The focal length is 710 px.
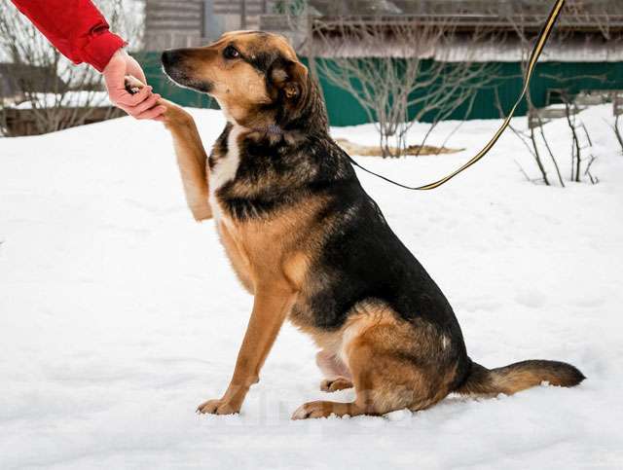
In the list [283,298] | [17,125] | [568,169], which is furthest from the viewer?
[17,125]

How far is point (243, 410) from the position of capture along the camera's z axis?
3035 millimetres

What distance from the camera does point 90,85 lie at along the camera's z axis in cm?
1223

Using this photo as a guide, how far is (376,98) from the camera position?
13.4 meters

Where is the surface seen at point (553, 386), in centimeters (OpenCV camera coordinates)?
(110, 69, 322)

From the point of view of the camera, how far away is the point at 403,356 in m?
2.91

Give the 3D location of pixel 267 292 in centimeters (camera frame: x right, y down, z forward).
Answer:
(-18, 24, 292)

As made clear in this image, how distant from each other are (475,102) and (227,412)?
52.0 ft

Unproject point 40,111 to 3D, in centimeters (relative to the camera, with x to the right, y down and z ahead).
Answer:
(-471, -215, 1234)

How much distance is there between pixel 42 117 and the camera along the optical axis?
12.0 metres

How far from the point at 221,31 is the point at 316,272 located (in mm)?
17486

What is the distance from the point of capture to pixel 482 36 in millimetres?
16562

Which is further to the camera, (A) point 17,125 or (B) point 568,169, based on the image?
(A) point 17,125

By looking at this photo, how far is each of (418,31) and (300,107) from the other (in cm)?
1278

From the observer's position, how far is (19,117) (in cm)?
1242

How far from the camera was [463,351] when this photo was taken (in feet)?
10.3

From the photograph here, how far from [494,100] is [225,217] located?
51.5ft

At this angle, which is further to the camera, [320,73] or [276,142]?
[320,73]

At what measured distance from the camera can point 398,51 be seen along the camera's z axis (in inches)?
650

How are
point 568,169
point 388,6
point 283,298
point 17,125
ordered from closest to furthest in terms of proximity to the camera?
point 283,298 < point 568,169 < point 17,125 < point 388,6

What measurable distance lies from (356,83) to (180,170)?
14.4 meters

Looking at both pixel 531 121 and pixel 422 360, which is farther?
pixel 531 121

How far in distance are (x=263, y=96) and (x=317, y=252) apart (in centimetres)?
70
